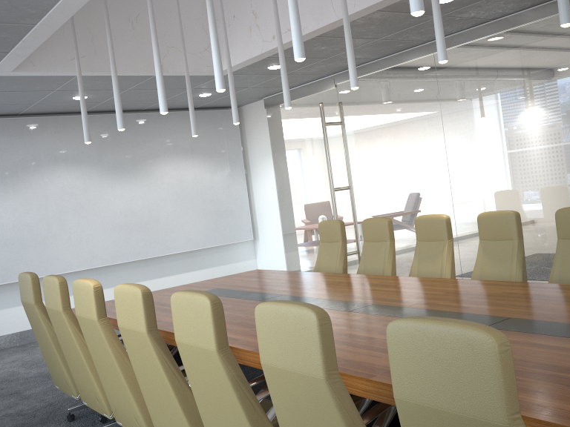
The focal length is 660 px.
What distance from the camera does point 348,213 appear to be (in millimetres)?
10249

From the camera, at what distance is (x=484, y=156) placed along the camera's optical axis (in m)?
8.01

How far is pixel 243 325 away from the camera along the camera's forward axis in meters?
4.86

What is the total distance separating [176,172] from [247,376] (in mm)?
5544

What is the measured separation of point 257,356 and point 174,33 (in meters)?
5.52

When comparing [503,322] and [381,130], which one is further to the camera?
[381,130]

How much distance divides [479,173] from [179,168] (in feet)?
18.1

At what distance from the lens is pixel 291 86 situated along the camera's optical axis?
35.2 ft

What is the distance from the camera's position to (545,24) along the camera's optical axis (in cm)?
711

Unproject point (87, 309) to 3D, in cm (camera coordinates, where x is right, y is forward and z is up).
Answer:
(-134, 451, -65)

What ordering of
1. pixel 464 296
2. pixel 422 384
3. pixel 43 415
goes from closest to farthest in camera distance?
1. pixel 422 384
2. pixel 464 296
3. pixel 43 415

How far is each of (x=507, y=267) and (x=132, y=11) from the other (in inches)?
210

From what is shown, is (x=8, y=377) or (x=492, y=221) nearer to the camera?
(x=492, y=221)

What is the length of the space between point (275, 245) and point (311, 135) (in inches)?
92.9

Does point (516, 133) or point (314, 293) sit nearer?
point (314, 293)

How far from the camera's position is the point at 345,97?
32.6ft

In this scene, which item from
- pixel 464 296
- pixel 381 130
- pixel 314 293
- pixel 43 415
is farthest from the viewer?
pixel 381 130

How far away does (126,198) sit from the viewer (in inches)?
434

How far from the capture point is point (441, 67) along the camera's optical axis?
836 centimetres

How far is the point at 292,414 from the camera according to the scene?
106 inches

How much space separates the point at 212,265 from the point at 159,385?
826 cm

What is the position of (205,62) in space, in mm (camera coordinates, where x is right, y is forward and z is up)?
(-1043, 8566, 1975)

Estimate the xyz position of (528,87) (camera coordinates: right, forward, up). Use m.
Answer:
(2.78, 7.39, 1.43)
